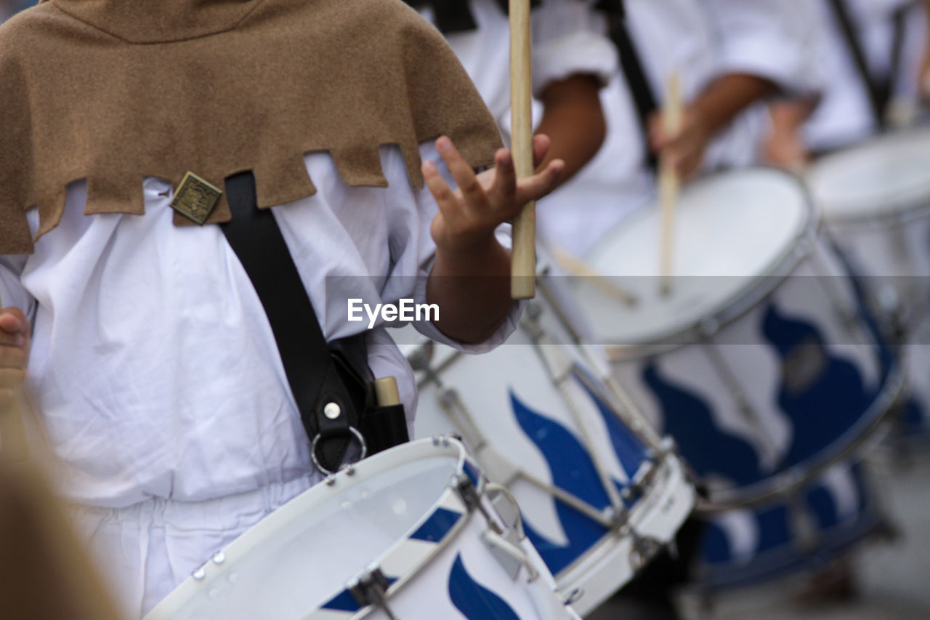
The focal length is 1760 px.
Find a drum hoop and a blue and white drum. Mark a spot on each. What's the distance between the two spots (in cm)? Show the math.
Drum hoop: at (740, 296), depth ≈ 234.0 cm
Blue and white drum: at (379, 549), depth ≈ 142.2 cm
Offset in the image plane ≈ 48.4 cm
Depth offset = 234.0 − 142.2 = 91.8 cm
Distance = √(offset in the image plane² + depth offset²) = √(48.4² + 91.8²) = 103.8 cm
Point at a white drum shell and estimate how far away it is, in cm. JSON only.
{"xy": [529, 457], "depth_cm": 181.4}
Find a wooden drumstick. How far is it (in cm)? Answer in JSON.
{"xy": [670, 179], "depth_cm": 268.8}
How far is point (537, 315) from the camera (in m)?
1.861
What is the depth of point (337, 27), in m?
1.488
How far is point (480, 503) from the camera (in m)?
1.396
